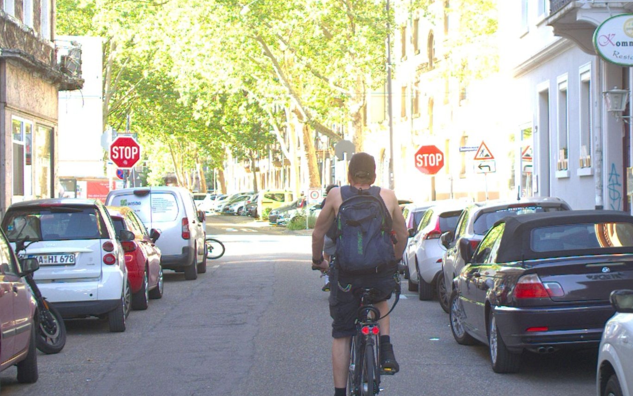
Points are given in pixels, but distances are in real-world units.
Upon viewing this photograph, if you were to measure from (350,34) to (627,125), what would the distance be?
39.4 meters

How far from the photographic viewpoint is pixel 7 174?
33.3 meters

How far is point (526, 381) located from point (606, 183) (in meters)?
17.2

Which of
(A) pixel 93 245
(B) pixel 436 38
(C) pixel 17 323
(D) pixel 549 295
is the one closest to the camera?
(C) pixel 17 323

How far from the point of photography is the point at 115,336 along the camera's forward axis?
58.1 ft

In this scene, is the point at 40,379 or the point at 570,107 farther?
the point at 570,107

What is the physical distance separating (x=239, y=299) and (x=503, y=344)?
980 cm

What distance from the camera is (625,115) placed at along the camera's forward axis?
28.6 meters

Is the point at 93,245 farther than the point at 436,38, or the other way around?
the point at 436,38

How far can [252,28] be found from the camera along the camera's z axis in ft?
217

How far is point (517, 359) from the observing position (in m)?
13.5

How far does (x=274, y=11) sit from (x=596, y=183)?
3657cm

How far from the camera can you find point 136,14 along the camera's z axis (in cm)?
6900

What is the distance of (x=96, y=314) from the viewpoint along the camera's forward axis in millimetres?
18128

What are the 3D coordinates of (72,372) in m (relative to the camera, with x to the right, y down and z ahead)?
(-2.17, 1.54, 14.17)

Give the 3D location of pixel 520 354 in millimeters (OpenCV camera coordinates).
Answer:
(1729, 1317, 13481)

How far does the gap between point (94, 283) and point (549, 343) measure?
264 inches

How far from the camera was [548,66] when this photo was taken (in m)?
37.2

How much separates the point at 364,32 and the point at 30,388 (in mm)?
54934

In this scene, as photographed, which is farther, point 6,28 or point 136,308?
point 6,28

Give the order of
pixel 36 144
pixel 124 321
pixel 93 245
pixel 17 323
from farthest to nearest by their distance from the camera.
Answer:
1. pixel 36 144
2. pixel 124 321
3. pixel 93 245
4. pixel 17 323

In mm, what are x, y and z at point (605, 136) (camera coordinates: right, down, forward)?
(5452, -1154, 29979)

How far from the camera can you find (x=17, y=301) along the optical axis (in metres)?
11.6
